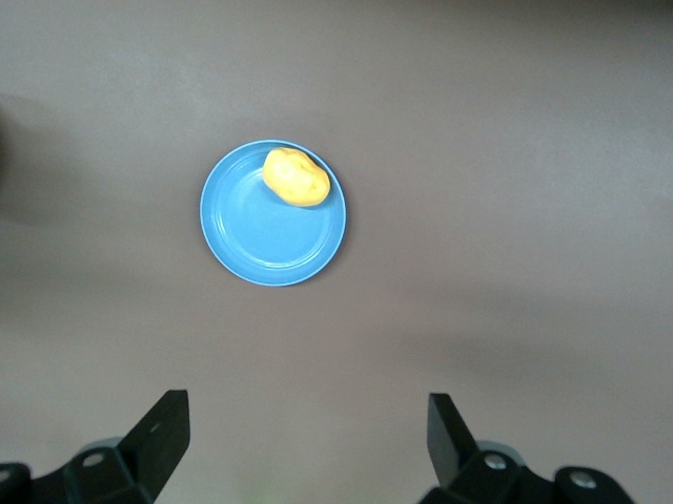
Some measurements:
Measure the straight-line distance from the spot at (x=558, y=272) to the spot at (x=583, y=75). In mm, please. 265 mm.
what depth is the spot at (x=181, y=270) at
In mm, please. 593 mm.
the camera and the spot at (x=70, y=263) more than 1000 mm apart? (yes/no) No.
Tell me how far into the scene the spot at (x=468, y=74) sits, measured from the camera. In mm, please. 533 mm.
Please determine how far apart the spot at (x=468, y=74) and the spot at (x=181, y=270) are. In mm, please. 483 mm.
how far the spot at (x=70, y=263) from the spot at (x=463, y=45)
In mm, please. 632 mm.
